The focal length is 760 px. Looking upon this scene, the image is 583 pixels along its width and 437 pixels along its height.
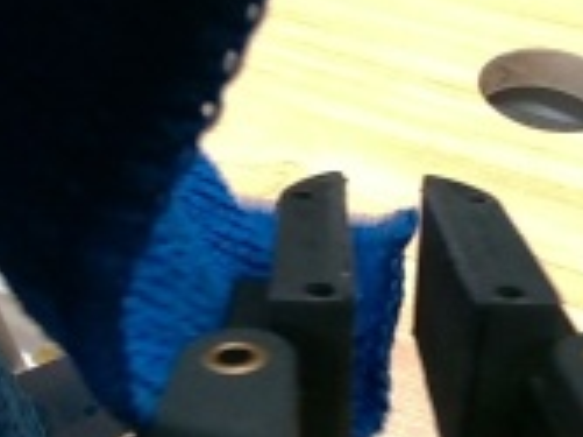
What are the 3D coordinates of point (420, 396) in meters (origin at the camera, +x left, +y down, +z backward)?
(-0.031, 0.042, -0.180)

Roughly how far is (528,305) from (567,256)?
145 millimetres

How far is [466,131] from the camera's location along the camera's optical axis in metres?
0.248

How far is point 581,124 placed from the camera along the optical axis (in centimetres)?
25.6

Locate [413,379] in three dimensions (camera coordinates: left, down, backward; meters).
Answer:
(-0.030, 0.039, -0.183)

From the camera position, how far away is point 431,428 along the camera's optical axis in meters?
0.174

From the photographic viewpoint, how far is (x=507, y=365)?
7.6 centimetres

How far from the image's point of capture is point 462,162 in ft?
0.781

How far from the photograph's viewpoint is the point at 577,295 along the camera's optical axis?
0.199 meters

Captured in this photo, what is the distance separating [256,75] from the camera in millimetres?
274

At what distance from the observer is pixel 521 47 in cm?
28.3

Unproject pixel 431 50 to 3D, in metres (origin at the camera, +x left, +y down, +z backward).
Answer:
(-0.053, -0.063, -0.283)

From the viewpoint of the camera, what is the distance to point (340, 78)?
272 millimetres

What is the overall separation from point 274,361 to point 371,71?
0.217m
